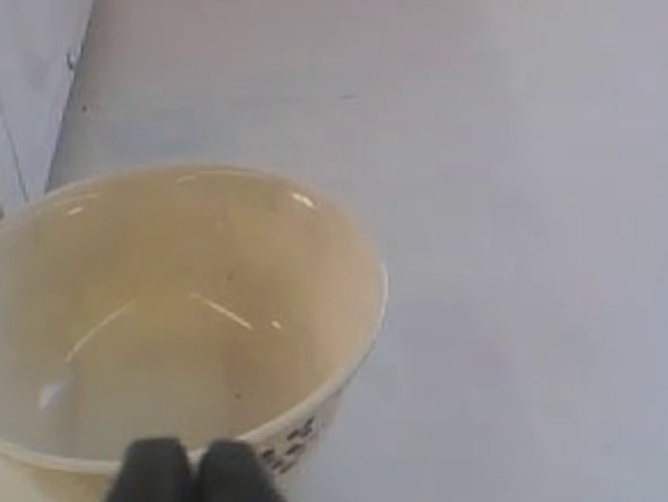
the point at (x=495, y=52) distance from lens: 55 cm
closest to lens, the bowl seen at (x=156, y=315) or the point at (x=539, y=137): the bowl seen at (x=156, y=315)
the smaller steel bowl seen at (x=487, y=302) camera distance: no smaller steel bowl in this image
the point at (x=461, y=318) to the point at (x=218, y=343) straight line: 8 cm
